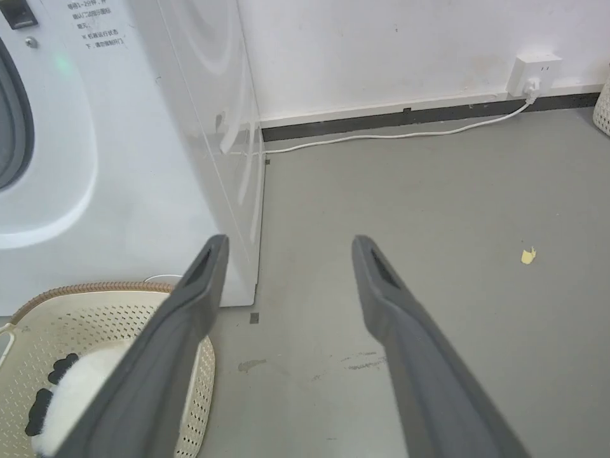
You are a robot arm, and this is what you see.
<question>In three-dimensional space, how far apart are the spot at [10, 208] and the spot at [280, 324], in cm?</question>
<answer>42.2 cm</answer>
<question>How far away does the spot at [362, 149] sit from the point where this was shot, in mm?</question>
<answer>833 mm</answer>
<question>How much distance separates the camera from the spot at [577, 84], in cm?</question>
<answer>82.3 cm</answer>
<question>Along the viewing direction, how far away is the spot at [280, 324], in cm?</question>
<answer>53.6 cm</answer>
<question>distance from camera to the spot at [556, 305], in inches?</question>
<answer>20.7 in</answer>
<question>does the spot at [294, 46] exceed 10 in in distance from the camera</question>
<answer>Yes</answer>
